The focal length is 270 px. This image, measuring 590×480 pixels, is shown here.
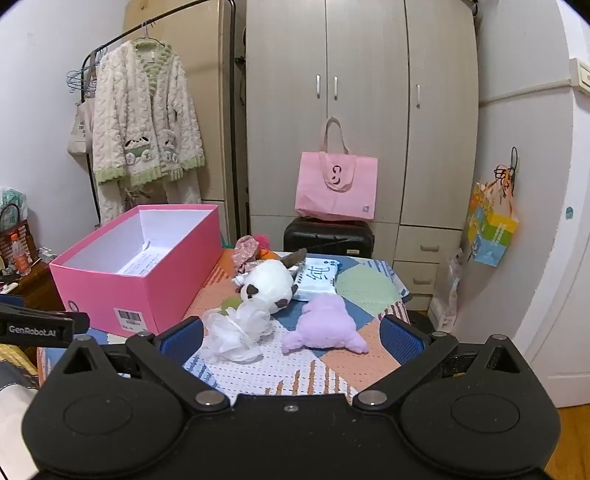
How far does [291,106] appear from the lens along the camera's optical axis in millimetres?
1033

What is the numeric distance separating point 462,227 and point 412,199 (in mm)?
311

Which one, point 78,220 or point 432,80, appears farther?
point 78,220

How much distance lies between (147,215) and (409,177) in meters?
1.03

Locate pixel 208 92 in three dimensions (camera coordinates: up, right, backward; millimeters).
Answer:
(803, -404, -1135)

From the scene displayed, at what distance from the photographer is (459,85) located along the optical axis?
0.86 m

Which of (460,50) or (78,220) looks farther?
(78,220)

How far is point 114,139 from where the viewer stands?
79.0 centimetres

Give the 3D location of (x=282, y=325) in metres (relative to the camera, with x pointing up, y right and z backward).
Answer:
(-0.098, -0.012, -0.377)

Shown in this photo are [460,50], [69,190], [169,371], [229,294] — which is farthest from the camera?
[69,190]

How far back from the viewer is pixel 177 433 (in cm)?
4.2

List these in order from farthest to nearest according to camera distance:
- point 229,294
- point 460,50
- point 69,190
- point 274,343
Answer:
point 69,190 > point 460,50 > point 229,294 > point 274,343

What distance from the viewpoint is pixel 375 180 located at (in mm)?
1009

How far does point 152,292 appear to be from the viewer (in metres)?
0.30

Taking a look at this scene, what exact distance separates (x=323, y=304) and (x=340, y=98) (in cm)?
96.2

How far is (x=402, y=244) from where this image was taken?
123.3 centimetres

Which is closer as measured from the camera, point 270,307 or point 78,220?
point 270,307

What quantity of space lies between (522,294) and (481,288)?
0.32 meters

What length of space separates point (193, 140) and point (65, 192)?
82.3 centimetres

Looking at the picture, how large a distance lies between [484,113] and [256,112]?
1.04m

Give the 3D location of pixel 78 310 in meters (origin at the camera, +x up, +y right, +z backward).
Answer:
(-0.085, -0.327, -0.323)

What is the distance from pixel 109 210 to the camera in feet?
3.00

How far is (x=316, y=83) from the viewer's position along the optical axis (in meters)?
0.97
